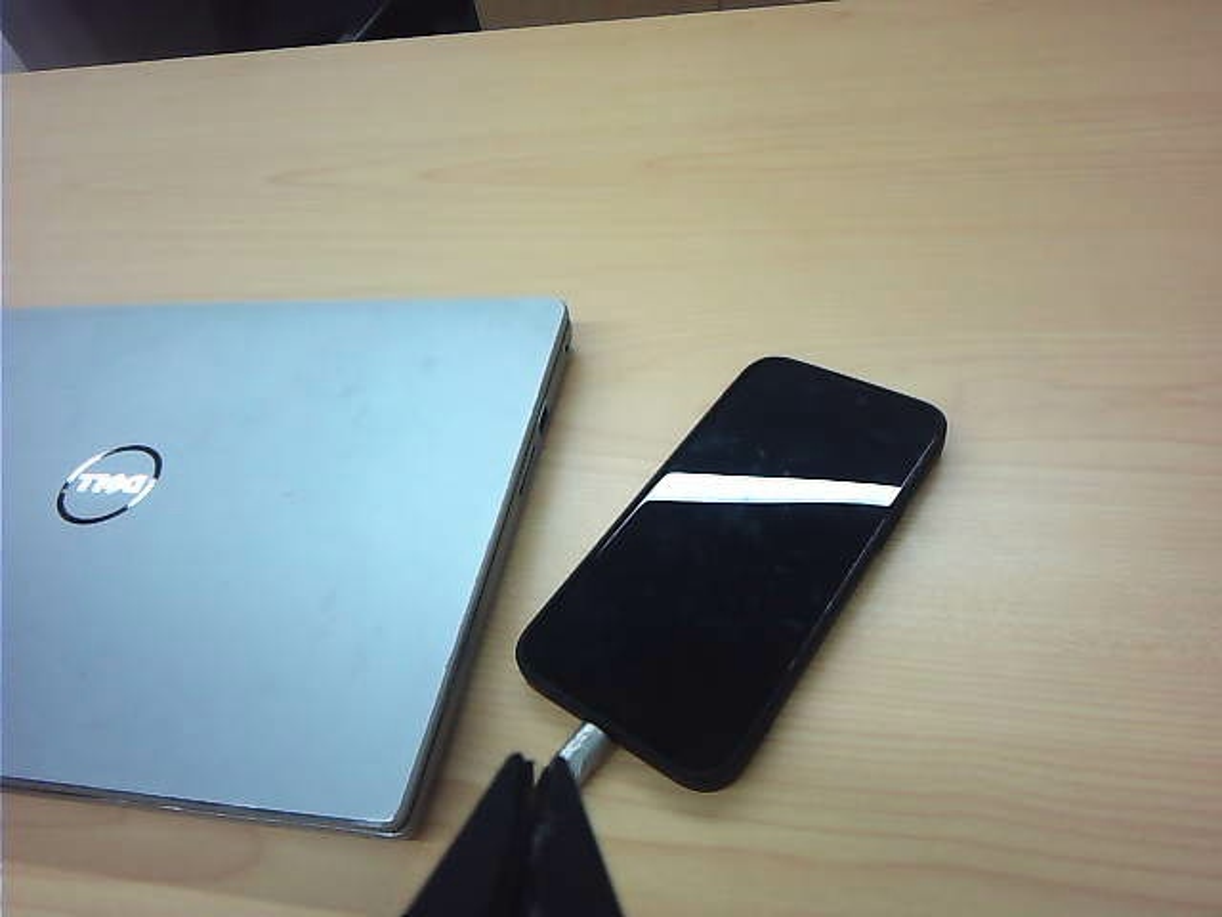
The camera depth at the silver laptop @ (260, 497) is 32.2 centimetres.
The phone @ (680, 635) sits 26.7 centimetres from the camera.
As the crow flies, the silver laptop @ (260, 497) to the phone @ (680, 635) is 16.6 centimetres.
